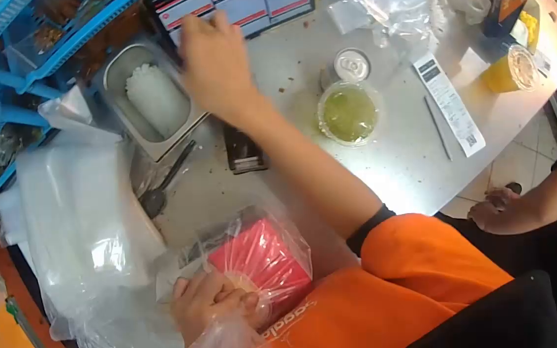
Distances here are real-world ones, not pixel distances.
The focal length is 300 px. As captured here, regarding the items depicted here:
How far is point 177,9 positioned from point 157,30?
43 millimetres

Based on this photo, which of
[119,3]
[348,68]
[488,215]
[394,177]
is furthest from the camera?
[488,215]

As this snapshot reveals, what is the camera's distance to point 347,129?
1.276 ft

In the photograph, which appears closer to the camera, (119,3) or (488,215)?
(119,3)

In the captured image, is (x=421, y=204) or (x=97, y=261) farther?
(x=421, y=204)

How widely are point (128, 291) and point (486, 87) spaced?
2.518 feet

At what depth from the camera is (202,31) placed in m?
0.30

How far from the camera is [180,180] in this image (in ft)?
1.57

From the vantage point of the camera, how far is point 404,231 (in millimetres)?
290

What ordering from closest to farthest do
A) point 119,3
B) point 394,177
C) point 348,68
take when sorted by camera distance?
point 119,3 → point 348,68 → point 394,177

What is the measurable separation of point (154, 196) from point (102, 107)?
0.17 metres

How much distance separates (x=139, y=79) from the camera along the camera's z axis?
0.43 metres

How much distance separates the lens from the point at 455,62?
0.49 metres

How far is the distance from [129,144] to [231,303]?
0.27m

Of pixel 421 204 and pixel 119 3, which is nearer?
pixel 119 3

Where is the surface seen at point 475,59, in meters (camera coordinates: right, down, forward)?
(0.392, -0.226, 0.482)

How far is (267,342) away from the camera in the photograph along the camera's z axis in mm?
294

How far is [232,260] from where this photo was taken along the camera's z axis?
33.1 centimetres

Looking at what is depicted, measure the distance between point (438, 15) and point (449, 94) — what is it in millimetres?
170

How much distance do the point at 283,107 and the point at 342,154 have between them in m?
0.12

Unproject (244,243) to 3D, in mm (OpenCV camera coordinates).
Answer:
(-39, 81, 343)

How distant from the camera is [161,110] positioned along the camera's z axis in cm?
44.8

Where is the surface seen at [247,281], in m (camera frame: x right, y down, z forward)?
(-0.036, 0.121, 0.326)
